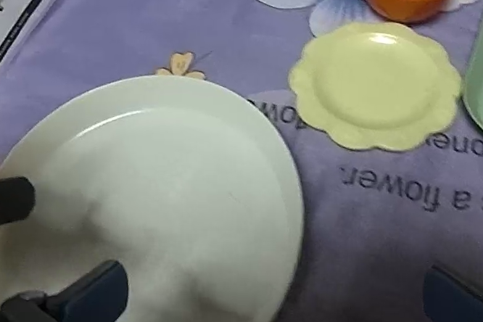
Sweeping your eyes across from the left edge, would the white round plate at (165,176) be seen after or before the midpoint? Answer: before
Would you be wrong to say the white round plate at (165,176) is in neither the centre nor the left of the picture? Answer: yes
